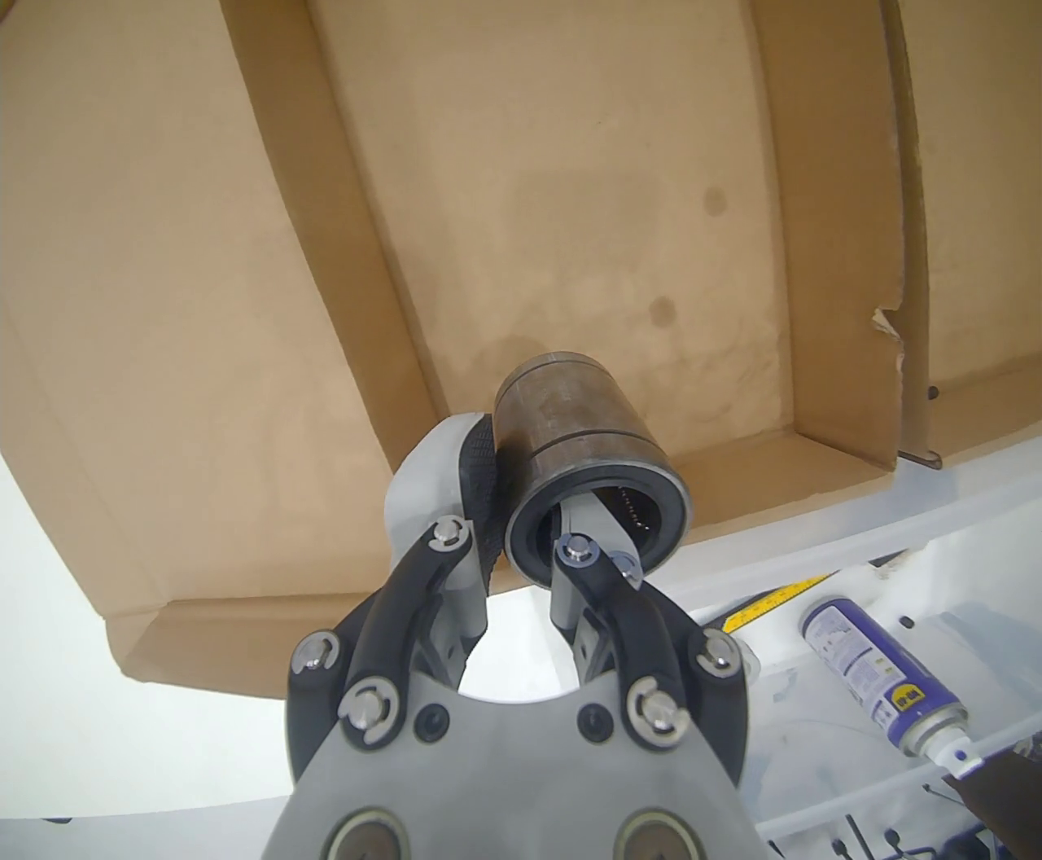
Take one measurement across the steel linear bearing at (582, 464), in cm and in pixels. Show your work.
Physical size ≈ 5.1 cm
Opposite edges: (496, 479), (663, 451)
Size in the image = √((663 - 496)² + (479 - 451)²) = 169 px
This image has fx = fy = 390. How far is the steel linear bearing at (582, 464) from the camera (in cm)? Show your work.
Depth = focal length × physical size / size in the image = 390 × 5.1 / 169 = 11.8 cm
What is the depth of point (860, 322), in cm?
16.9
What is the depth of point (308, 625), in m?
0.189
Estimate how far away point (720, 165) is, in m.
0.187
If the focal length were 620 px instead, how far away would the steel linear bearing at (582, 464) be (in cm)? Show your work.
Depth = focal length × physical size / size in the image = 620 × 5.1 / 169 = 18.7 cm
